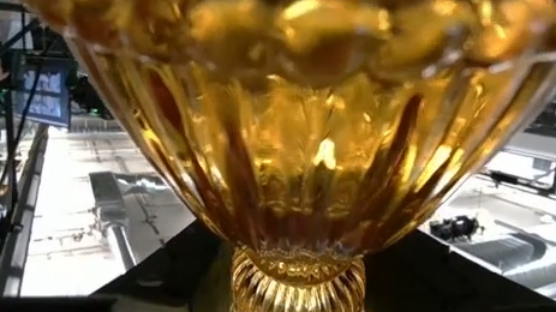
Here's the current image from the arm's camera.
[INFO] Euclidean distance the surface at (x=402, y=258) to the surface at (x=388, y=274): 7 mm.
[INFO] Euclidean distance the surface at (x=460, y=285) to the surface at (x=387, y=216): 16 mm.
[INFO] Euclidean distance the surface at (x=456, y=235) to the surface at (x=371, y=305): 4620 mm.
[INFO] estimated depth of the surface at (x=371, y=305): 90 mm.
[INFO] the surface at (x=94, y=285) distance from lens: 3001 mm.
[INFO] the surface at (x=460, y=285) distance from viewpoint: 61 mm.
